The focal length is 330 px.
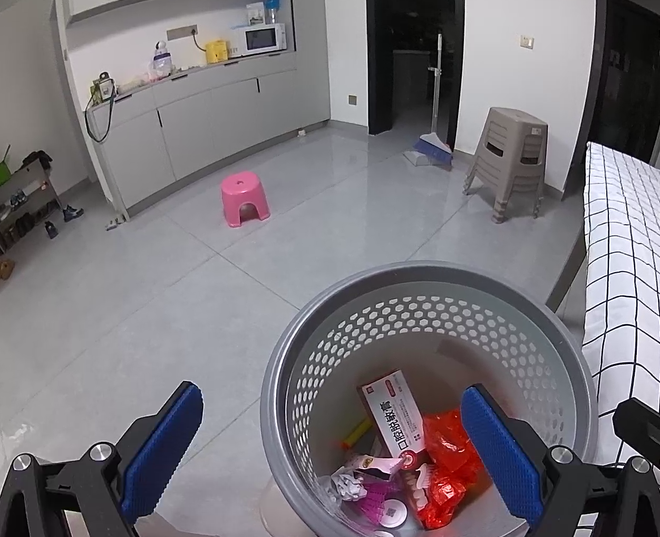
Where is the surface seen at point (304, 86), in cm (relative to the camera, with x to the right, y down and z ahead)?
(-22.3, -162.6, 255.1)

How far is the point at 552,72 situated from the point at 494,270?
4.829ft

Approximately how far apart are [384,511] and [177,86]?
7.735ft

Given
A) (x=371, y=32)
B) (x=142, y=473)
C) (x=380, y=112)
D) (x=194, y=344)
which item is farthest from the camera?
(x=380, y=112)

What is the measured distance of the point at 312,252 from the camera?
59.47 inches

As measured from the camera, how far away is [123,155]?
5.536 ft

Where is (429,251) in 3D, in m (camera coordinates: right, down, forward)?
(0.473, -0.083, 1.487)

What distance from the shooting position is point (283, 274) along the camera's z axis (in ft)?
4.62

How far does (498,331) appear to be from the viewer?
297 mm

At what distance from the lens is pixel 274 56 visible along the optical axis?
2169 millimetres

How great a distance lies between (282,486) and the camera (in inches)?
6.46

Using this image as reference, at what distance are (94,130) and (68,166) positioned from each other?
1.50m

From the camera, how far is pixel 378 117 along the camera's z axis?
2.71 metres

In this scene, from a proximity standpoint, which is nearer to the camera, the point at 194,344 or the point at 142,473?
the point at 142,473

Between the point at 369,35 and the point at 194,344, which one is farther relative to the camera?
the point at 369,35

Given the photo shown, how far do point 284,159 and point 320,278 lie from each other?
138.8 cm

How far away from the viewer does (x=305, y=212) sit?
1.79 metres

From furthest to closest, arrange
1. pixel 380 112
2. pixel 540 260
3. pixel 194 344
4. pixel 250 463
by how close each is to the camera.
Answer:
1. pixel 380 112
2. pixel 540 260
3. pixel 194 344
4. pixel 250 463

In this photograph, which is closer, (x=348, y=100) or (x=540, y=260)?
(x=540, y=260)

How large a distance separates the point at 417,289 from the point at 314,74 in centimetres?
287.0

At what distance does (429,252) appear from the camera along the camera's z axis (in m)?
1.48

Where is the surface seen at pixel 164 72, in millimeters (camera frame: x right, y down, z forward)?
(-1128, -1375, 1719)

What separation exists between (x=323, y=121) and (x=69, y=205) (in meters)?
2.56
